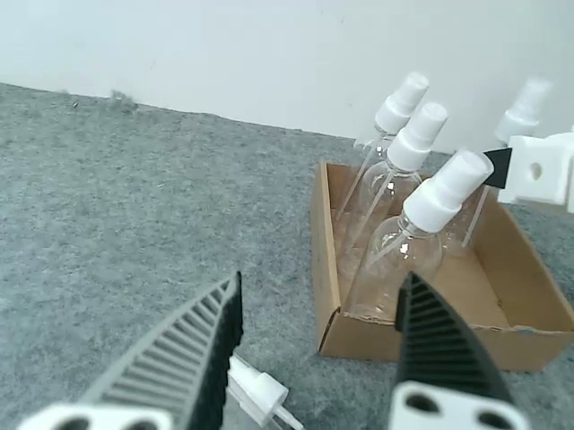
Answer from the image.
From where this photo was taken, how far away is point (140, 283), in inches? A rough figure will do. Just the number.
13
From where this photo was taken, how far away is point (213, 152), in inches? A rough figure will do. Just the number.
18
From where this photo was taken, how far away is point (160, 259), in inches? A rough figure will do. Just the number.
14
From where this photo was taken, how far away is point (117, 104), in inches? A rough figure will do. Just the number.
20
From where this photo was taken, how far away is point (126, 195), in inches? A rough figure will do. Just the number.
16
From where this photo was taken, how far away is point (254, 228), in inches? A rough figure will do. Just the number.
16
